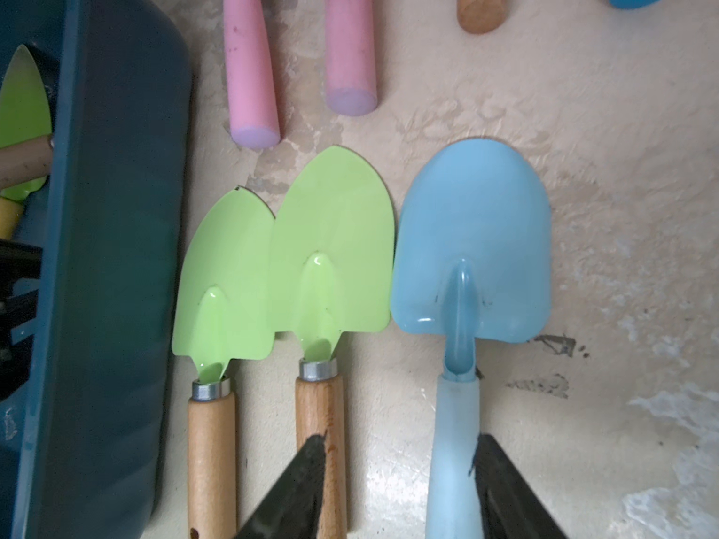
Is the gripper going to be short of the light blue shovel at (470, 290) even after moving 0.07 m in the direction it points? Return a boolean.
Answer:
false
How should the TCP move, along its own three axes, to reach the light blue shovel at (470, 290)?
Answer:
right: 0.027 m / up: 0.026 m / forward: 0.052 m
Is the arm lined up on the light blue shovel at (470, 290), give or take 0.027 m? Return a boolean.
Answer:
false
